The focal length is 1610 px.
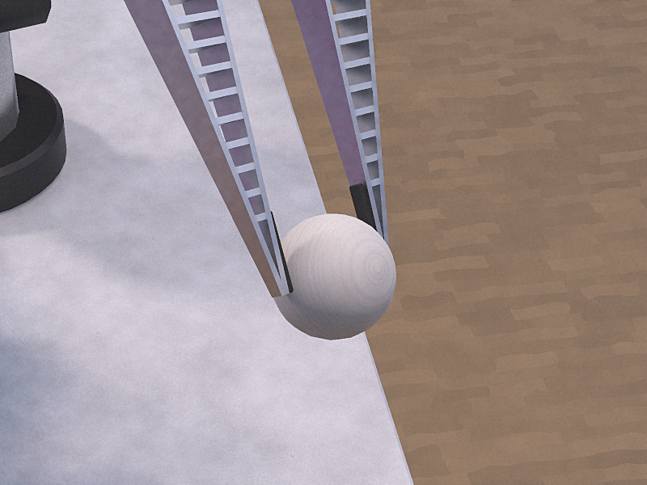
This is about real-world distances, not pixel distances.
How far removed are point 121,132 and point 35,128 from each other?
7.9 centimetres

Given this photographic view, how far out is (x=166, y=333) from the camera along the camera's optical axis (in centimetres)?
97.5

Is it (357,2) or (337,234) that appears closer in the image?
(337,234)

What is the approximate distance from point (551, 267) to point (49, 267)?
1495 millimetres

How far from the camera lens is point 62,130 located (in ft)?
3.59

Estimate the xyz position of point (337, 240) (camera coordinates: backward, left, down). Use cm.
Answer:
(-52.8, -0.5, -0.1)

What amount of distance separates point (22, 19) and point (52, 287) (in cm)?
17.1

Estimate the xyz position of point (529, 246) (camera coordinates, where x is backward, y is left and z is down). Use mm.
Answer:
(-2465, -315, 7)

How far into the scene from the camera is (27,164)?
3.468 ft

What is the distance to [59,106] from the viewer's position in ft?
3.64

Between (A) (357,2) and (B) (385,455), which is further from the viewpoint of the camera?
(B) (385,455)

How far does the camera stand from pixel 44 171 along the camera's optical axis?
1076 millimetres

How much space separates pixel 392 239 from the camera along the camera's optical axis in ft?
8.11

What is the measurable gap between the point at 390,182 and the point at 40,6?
1.60m

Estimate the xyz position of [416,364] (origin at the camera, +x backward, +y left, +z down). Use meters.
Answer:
(-2.250, -0.131, 0.171)

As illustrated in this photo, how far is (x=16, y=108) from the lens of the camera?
108.8cm

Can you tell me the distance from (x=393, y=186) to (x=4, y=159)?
61.49 inches

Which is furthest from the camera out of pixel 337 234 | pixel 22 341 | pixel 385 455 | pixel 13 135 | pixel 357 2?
pixel 13 135

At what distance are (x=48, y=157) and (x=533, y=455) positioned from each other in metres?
1.19

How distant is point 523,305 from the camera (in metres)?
2.36

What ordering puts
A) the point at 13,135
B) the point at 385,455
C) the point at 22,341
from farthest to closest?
1. the point at 13,135
2. the point at 22,341
3. the point at 385,455

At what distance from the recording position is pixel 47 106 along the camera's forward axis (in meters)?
1.10
